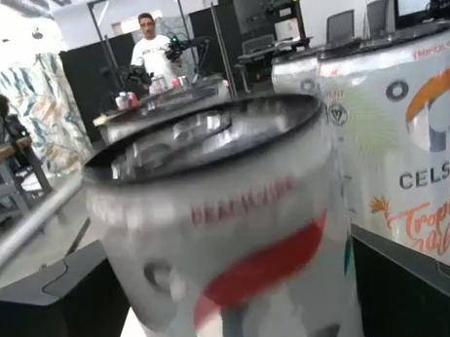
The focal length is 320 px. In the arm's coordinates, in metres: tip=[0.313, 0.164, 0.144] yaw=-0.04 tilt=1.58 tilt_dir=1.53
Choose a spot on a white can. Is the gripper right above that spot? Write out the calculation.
White can: pixel (222, 225)
Where the gripper would land: (234, 233)
Gap right in the picture ≈ 0.000 m
Gap up in the picture ≈ -0.047 m (measured parallel to the ground, though from here the point appears above the landing spot)
Picture right, in the arm's axes = (cos(yaw), sin(yaw)) = (cos(-0.04), sin(-0.04)) = (0.999, -0.040)
Picture up, in the arm's axes = (-sin(yaw), cos(yaw)) = (0.040, 0.999)
Move = gap right × picture right + gap up × picture up = 0.000 × (0.999, -0.040) + (-0.047) × (0.040, 0.999) = (-0.002, -0.047) m
New position = tip + move = (0.313, 0.164) + (-0.002, -0.047) = (0.311, 0.117) m
Length of the move = √((-0.002)² + (-0.047)²) = 0.047 m
Lined up (within 0.02 m)? 0.047 ≥ 0.02, so no
